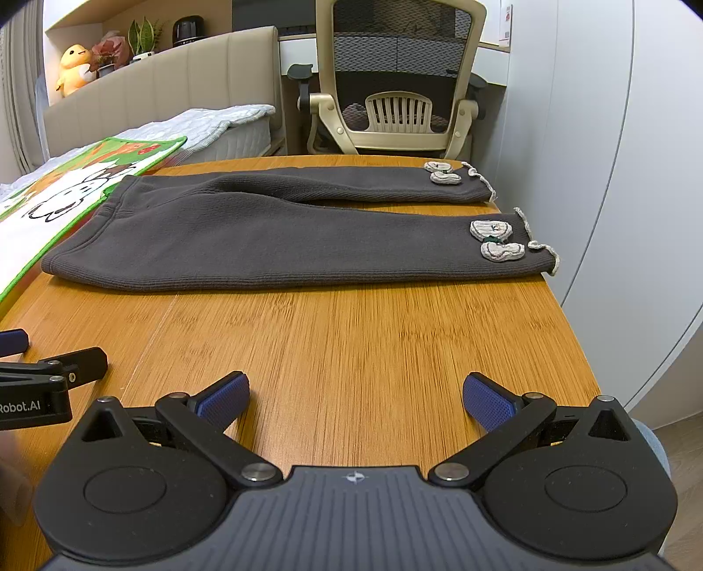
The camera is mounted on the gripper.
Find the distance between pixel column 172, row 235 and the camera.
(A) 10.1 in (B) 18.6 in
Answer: A
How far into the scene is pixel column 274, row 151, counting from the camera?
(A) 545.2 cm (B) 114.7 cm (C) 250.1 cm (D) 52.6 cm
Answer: B
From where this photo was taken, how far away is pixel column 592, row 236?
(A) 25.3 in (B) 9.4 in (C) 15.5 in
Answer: A
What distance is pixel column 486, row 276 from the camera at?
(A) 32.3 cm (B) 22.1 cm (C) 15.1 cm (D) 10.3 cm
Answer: B
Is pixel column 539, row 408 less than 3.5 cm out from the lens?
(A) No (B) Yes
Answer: A
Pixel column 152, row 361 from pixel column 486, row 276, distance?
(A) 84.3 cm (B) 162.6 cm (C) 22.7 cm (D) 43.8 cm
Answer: C
